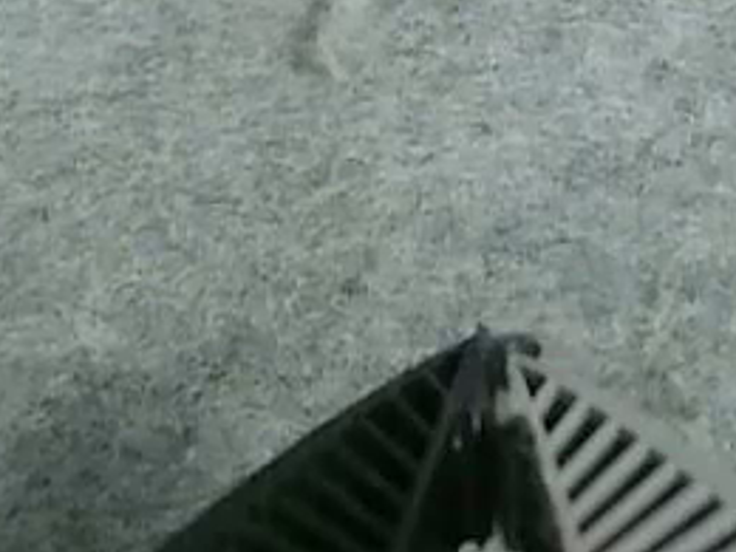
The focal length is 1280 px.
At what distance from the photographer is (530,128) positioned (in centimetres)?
26.4

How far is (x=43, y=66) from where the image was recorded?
0.284m

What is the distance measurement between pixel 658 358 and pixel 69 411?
102mm

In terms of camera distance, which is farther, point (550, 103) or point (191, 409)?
point (550, 103)

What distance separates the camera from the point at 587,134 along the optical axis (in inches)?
10.31

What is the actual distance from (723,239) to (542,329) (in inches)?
1.66

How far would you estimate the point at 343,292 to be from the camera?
0.789ft

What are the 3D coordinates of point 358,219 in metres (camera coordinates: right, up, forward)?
(-0.002, 0.011, 0.252)

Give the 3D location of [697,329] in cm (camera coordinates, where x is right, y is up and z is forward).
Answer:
(6.0, -1.0, 23.0)

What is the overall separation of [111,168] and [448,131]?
2.64 inches

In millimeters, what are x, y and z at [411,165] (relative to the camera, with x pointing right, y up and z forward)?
(9, 22, 260)

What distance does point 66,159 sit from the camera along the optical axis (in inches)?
10.48

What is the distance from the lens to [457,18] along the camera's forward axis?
28.7 centimetres

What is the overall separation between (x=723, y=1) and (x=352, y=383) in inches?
5.20

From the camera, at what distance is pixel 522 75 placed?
0.275 meters

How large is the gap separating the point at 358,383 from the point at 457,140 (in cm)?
6.2

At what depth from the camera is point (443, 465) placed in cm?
11.3

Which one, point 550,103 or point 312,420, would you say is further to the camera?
point 550,103

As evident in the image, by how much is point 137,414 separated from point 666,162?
113 millimetres

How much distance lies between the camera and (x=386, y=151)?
262 millimetres
